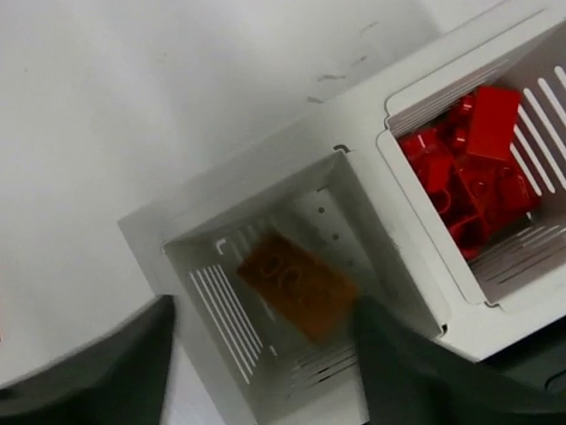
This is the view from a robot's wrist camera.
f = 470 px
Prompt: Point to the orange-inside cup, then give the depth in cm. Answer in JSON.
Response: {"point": null, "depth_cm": null}

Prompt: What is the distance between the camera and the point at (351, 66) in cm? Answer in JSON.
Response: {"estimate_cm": 30.0}

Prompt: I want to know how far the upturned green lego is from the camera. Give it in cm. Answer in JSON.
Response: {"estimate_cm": null}

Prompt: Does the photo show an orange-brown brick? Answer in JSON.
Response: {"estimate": true}

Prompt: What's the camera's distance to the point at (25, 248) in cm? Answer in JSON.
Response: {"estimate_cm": 30.0}

